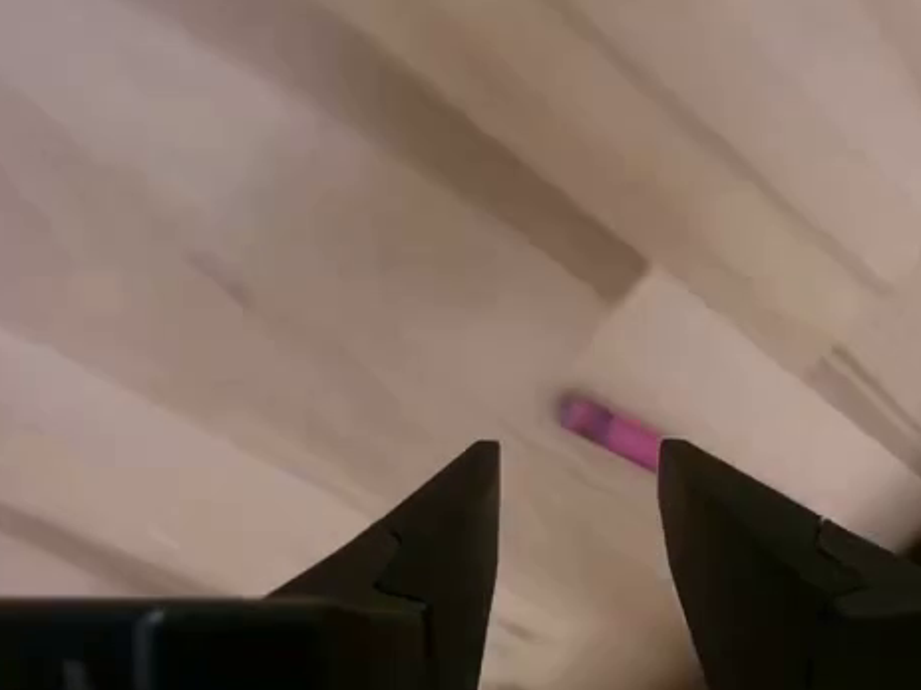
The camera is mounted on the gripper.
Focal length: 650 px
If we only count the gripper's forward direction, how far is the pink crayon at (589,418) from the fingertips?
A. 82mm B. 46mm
B
